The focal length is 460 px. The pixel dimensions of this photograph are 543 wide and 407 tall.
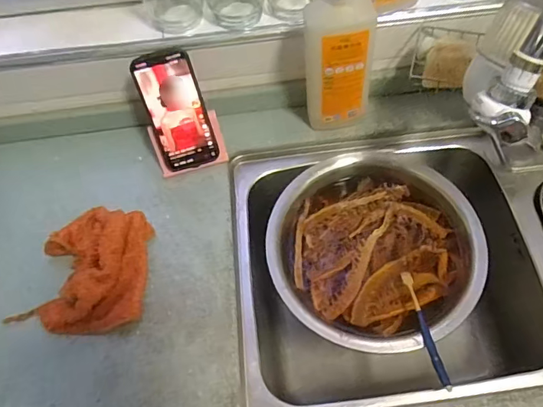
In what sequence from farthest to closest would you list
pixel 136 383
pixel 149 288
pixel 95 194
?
1. pixel 95 194
2. pixel 149 288
3. pixel 136 383

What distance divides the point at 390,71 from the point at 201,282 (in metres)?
0.428

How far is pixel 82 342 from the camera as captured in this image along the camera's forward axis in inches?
22.74

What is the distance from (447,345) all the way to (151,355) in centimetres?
48.4

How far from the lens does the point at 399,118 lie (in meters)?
0.748

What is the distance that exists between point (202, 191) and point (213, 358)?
238mm

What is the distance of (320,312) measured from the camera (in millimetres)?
639

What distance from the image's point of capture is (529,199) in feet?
2.140

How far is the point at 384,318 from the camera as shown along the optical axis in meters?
0.616

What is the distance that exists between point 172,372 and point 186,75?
38.3cm

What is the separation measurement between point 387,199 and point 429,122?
0.482 ft

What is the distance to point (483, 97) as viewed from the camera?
0.432 m

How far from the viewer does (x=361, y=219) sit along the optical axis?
2.259ft

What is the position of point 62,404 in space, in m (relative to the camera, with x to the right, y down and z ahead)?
(-0.239, 0.231, 0.550)

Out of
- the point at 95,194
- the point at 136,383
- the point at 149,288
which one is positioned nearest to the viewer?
the point at 136,383

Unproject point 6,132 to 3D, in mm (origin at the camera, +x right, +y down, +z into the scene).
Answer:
(-408, -110, 747)

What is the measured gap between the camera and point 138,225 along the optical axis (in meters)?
0.625

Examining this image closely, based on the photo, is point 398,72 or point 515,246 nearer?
point 515,246

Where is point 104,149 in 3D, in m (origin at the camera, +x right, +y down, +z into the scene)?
(-0.258, -0.084, 0.739)

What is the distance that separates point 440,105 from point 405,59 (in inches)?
3.53

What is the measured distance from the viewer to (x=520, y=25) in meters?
0.422

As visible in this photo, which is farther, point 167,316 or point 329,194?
point 329,194

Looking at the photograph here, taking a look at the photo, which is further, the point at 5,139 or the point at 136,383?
the point at 5,139
